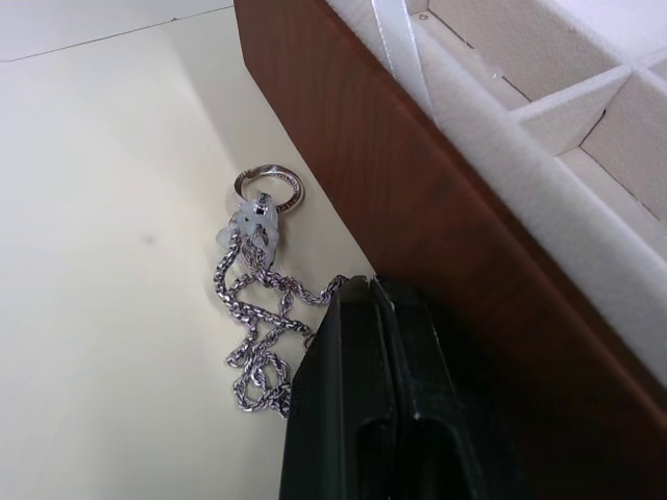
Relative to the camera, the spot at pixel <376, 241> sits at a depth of 9.8 centimetres.
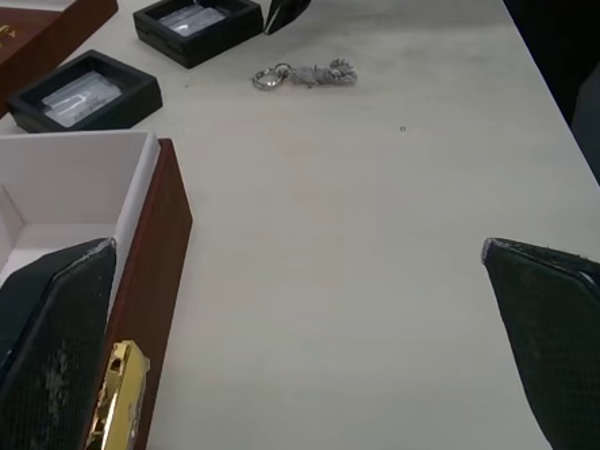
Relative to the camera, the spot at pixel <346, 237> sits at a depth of 24.4 centimetres.
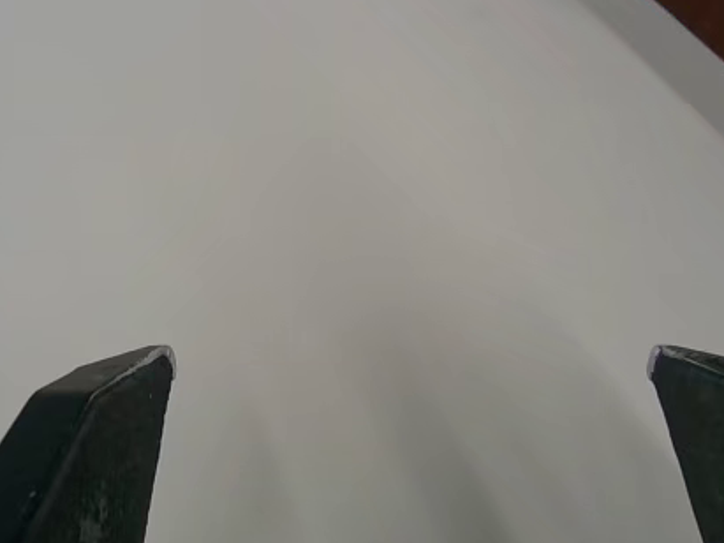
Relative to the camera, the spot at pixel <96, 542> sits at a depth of 6.9 centimetres.
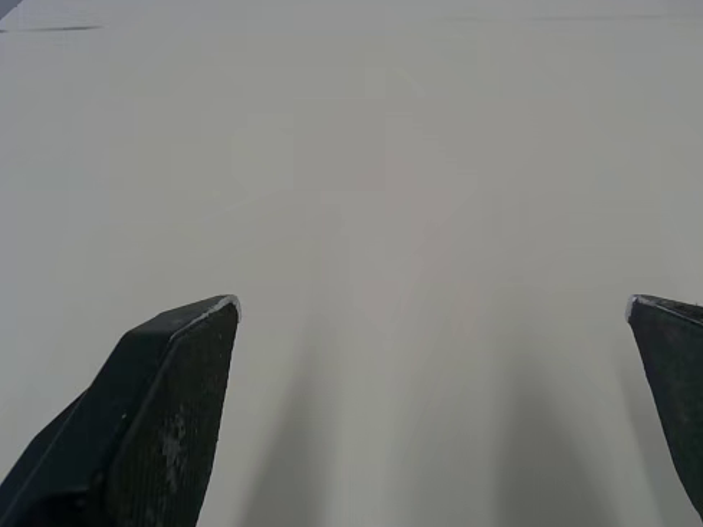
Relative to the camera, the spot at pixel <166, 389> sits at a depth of 6.9 centimetres.
